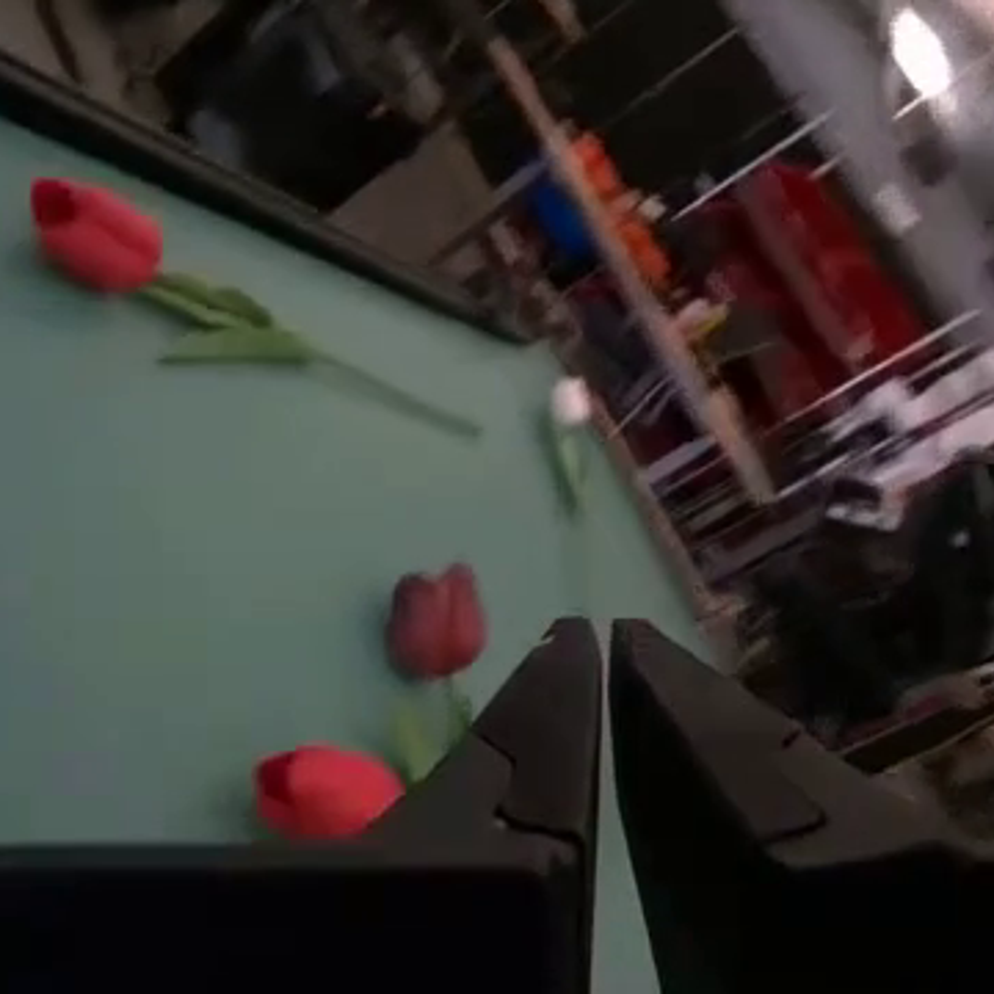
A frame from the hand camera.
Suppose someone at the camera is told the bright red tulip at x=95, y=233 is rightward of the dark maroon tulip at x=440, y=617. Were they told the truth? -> no
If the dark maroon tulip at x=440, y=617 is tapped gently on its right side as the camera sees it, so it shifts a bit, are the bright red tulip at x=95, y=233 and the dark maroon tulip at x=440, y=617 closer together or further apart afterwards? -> closer together
